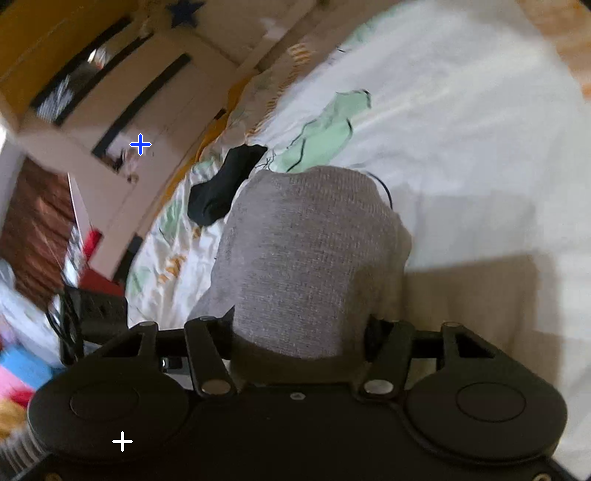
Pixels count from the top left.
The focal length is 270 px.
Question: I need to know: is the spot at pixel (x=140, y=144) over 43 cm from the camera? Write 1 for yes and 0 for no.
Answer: 1

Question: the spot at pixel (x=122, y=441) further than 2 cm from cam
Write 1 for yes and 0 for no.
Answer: 1

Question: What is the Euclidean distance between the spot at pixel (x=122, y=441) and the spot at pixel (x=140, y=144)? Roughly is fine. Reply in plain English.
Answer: They're about 130 cm apart.

